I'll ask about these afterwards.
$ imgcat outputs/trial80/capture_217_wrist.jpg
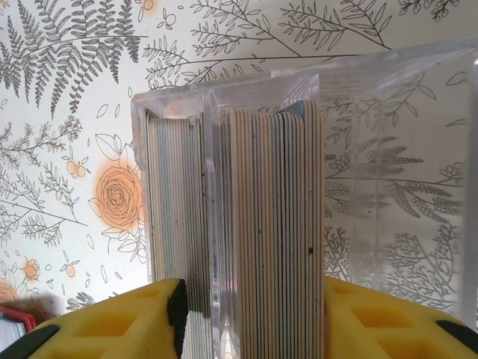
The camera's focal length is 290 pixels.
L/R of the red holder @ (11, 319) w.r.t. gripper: left
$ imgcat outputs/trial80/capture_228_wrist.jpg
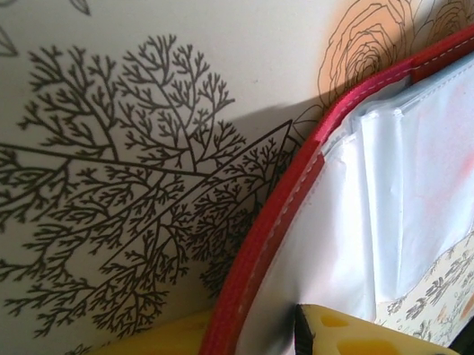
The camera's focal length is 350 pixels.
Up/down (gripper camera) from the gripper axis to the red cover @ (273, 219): up
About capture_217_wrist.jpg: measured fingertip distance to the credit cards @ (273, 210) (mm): 35
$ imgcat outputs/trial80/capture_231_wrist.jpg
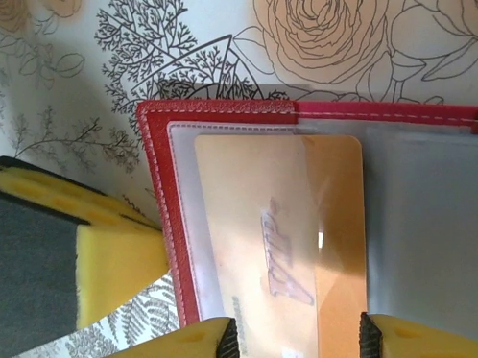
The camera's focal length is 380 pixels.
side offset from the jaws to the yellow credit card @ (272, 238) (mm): 8 to the left
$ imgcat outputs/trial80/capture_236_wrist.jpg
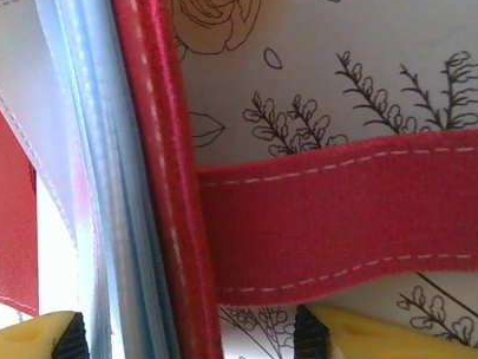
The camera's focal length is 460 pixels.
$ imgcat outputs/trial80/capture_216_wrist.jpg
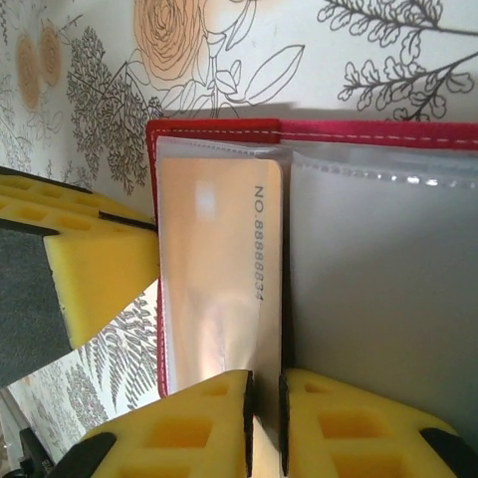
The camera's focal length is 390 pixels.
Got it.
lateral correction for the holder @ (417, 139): right
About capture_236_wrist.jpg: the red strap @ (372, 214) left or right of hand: right
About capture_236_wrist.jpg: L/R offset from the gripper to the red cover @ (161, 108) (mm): 5 to the left
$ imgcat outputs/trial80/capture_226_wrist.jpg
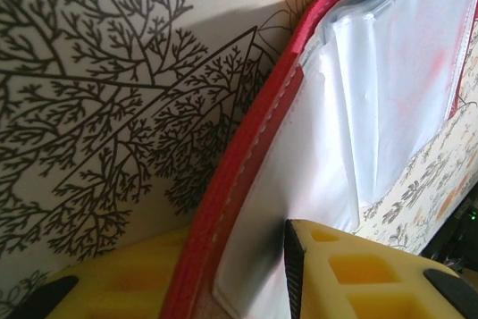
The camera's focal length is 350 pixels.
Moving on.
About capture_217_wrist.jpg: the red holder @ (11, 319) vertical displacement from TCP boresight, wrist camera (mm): 126 down
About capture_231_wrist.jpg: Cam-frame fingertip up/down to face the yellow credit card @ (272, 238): up
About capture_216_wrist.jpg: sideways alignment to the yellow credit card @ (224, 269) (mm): 10 to the left
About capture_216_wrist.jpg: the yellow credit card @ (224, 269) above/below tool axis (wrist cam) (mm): 24 up
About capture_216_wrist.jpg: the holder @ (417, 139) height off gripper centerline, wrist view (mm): 59 up
